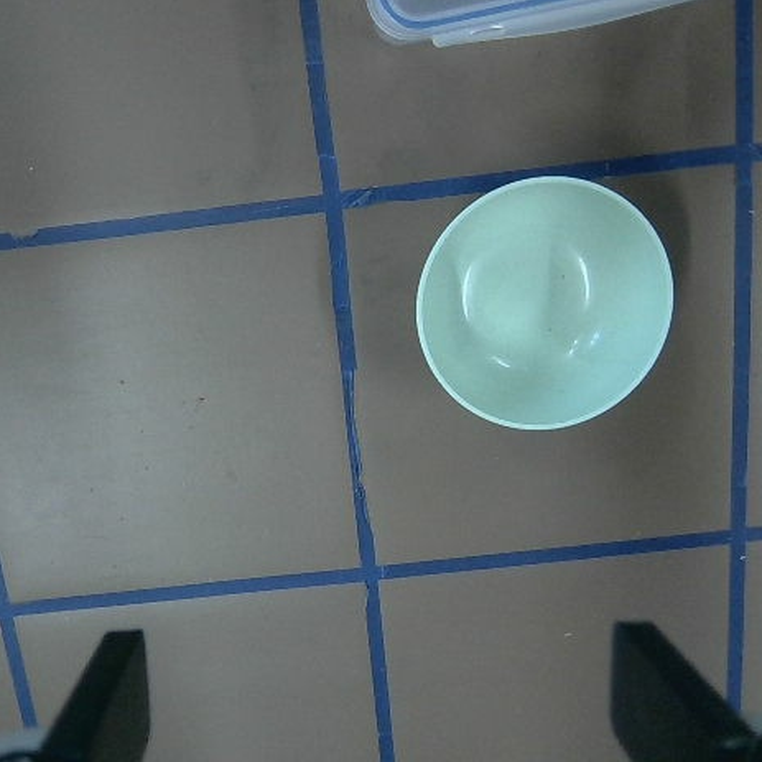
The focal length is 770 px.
Operator question: how far should I jog the arm left/right and up/down to center on the green bowl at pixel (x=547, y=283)?
Right 12.2 centimetres, up 7.4 centimetres.
How far is the green bowl from me, looking through this camera?
45.2 centimetres.
